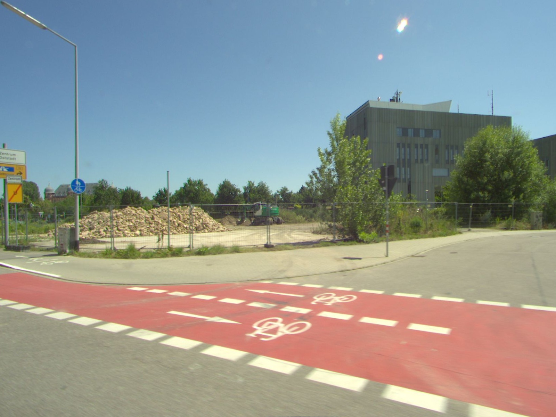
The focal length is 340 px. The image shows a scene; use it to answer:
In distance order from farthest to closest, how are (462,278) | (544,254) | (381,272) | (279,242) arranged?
(279,242)
(544,254)
(381,272)
(462,278)

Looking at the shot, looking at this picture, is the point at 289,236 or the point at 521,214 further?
the point at 521,214

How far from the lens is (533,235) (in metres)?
21.1

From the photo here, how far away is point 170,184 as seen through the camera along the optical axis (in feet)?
46.5

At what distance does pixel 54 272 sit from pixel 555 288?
12722 mm

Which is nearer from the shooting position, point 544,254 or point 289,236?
point 544,254

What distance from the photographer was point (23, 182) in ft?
57.7

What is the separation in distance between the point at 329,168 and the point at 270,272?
34.1ft

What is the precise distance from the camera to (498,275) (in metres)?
8.04

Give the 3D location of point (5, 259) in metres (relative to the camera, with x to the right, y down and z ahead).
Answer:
(-10.43, 1.87, 13.73)

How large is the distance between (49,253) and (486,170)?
102ft

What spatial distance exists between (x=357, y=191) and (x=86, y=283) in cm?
1356

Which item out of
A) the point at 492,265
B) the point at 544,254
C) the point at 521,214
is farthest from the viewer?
the point at 521,214

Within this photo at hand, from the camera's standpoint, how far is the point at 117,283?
28.4ft

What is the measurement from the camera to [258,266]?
10962 mm

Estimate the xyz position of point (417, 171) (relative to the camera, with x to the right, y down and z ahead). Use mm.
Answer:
(31577, -7984, 75666)

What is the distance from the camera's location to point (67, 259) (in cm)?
1317

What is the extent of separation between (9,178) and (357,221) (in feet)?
56.3

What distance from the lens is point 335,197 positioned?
1823 cm

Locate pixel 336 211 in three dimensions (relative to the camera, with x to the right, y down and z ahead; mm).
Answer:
(3124, 174, 18095)

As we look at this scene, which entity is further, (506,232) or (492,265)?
(506,232)

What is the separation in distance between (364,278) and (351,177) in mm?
11553

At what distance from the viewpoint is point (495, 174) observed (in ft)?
92.4
